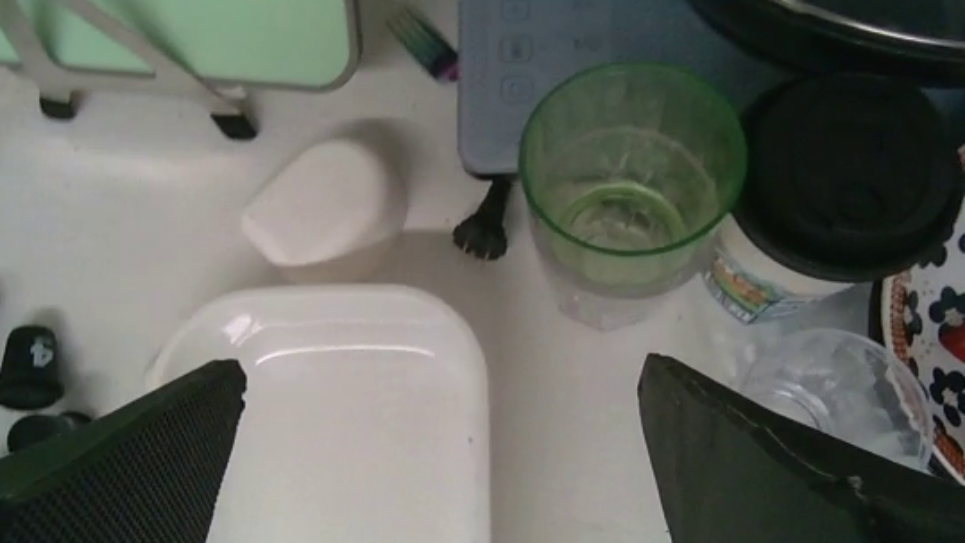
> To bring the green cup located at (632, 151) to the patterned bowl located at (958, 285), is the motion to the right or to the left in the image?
Right.
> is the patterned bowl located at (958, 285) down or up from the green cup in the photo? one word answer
Down.
